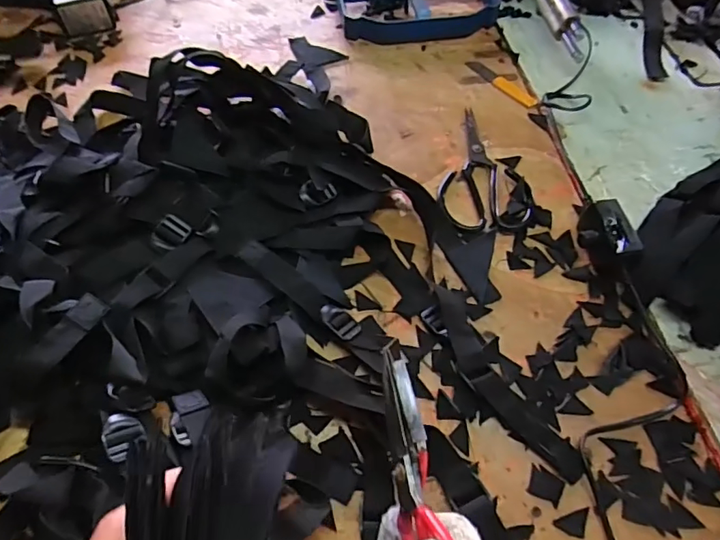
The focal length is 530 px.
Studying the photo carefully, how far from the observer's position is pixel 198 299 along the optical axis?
0.472m

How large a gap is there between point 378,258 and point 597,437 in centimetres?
25.6

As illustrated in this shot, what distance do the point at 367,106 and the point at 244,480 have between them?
0.480 metres

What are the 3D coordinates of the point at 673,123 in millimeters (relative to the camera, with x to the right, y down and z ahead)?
(365, -170, 622)

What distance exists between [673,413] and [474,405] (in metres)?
0.171

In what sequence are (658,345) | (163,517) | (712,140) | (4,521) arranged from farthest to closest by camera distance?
(712,140) > (658,345) > (4,521) > (163,517)

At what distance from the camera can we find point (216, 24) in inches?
28.55

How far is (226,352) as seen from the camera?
42.1 cm

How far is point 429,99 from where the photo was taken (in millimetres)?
654

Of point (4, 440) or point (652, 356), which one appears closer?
point (4, 440)

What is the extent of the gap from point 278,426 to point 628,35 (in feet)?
2.282

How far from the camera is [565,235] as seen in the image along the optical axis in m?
0.559

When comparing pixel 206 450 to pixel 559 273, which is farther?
pixel 559 273

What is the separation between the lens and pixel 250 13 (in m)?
0.740

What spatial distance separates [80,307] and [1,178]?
219 mm

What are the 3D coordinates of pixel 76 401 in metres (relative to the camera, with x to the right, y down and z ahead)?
(-0.244, 0.113, 0.445)

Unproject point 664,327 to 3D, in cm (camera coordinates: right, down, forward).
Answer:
(28.1, 5.3, 49.4)

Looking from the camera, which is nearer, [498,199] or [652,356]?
[652,356]

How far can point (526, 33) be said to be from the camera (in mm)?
715

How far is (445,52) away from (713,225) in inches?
15.29

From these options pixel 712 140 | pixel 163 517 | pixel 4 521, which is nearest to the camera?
pixel 163 517

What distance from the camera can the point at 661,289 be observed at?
19.42 inches

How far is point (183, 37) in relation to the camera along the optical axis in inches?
28.13
